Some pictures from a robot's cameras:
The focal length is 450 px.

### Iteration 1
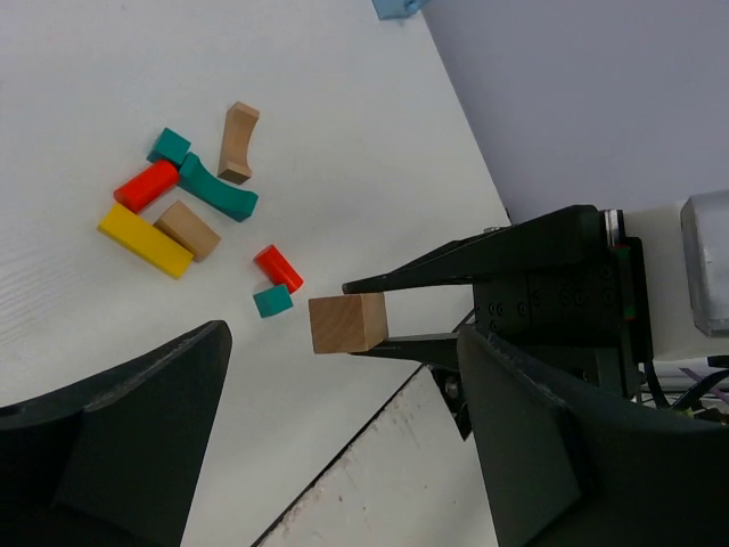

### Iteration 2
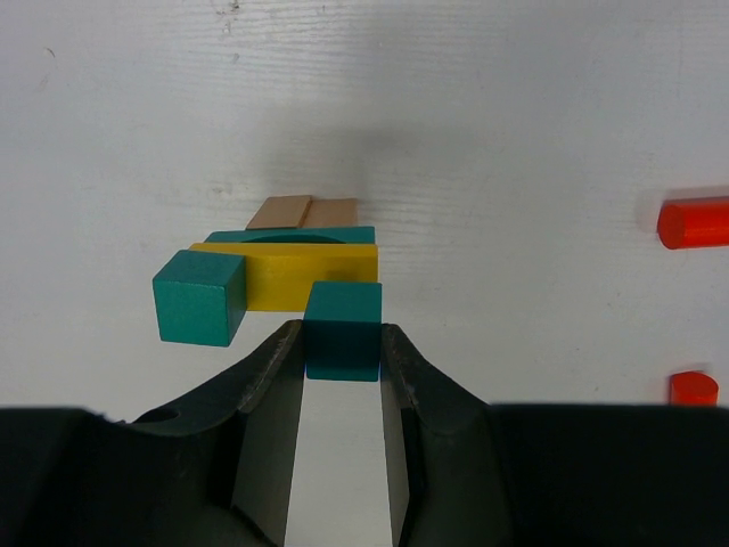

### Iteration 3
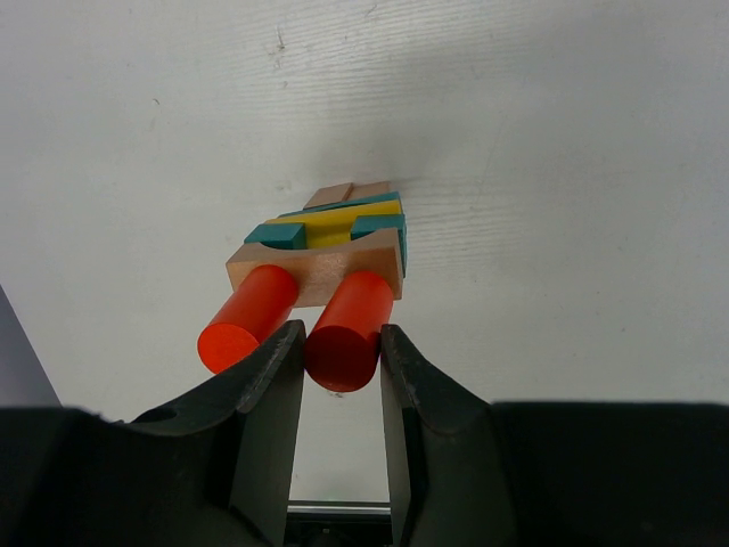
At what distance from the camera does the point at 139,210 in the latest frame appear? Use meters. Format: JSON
{"result_m": 0.338}
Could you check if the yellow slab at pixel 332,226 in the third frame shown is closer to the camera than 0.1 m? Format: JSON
{"result": false}
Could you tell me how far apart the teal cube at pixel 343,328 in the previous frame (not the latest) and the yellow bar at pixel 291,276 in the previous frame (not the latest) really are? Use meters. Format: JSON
{"result_m": 0.040}
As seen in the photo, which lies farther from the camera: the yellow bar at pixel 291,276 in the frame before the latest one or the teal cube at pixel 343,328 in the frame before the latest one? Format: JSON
{"result": "yellow bar"}
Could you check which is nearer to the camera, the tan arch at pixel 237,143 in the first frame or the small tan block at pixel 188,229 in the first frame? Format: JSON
{"result": "small tan block"}
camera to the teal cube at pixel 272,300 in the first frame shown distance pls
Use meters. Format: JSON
{"result_m": 0.426}
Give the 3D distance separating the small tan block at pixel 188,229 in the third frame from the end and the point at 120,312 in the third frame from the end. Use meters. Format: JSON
{"result_m": 0.087}
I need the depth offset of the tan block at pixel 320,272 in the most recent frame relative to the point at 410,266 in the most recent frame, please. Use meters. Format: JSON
{"result_m": -0.143}
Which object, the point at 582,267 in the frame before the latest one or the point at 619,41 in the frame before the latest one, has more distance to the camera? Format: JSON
{"result": "point at 582,267 in the frame before the latest one"}
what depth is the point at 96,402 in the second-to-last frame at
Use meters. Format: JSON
{"result_m": 0.321}
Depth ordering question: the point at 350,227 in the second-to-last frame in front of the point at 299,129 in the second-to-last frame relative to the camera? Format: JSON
{"result": true}
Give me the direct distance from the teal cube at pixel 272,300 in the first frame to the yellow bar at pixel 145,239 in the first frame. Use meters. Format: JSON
{"result_m": 0.123}
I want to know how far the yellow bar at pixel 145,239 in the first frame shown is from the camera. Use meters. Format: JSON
{"result_m": 0.368}
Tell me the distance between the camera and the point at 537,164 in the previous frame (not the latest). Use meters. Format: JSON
{"result_m": 0.234}
